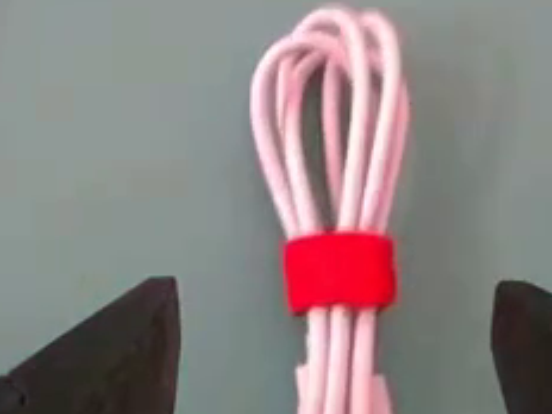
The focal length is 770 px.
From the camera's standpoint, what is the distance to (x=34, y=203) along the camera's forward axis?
158 mm

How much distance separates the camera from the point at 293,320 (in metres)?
0.162

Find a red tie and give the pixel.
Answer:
(339,274)

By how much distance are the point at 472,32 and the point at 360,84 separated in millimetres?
38

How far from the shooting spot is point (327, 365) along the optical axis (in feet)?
0.483

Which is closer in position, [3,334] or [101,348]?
[101,348]

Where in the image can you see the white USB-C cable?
[334, 170]

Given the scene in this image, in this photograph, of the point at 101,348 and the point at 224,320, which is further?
the point at 224,320

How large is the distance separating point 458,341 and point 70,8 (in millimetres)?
109

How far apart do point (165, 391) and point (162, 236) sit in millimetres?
69

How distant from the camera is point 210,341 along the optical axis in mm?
159

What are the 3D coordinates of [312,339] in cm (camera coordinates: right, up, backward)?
(0.7, -2.5, -14.8)

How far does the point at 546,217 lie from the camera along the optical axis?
17.1 cm

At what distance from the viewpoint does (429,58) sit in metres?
0.172

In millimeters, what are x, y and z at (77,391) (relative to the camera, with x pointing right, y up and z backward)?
(-18, -17, -70)

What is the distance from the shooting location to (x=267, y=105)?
0.515 feet

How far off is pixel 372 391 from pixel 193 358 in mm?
37

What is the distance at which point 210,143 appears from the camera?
16.3 centimetres

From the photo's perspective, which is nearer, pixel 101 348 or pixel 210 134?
pixel 101 348
